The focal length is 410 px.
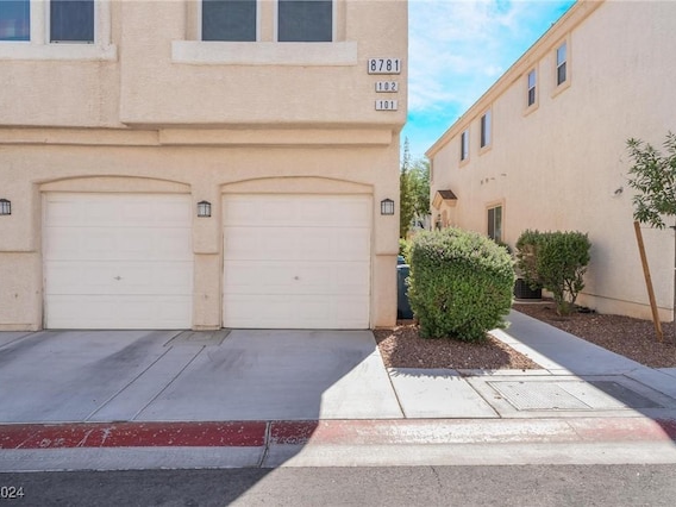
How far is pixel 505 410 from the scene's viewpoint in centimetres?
442

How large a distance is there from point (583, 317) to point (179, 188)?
883 centimetres

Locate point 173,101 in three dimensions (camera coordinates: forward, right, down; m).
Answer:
(6.96, -2.77, -2.55)

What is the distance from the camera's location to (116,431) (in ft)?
13.0

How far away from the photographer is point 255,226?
7797 millimetres

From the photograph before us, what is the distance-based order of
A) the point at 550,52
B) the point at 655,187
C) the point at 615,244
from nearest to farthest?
the point at 655,187 < the point at 615,244 < the point at 550,52

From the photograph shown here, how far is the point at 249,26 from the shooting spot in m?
7.26

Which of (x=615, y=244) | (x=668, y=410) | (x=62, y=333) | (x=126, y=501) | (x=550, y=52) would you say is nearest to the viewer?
(x=126, y=501)

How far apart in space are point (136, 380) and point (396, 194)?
200 inches

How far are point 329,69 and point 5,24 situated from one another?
5789mm

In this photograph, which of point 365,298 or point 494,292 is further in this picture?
point 365,298

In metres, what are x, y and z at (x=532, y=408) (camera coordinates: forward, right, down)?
(4.45, 2.09, 1.67)

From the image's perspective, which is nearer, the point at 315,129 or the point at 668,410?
the point at 668,410

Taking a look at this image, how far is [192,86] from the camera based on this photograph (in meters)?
6.96

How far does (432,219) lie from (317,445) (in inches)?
837

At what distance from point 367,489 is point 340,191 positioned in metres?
5.45

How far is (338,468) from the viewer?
136 inches

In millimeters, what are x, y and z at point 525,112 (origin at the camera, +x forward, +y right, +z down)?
(13108, 5927, -4462)

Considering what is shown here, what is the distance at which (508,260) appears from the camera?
654 cm

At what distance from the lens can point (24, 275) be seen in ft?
24.9

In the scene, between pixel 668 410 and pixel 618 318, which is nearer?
pixel 668 410

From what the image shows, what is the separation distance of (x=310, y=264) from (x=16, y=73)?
6.07 metres

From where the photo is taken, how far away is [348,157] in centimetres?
760
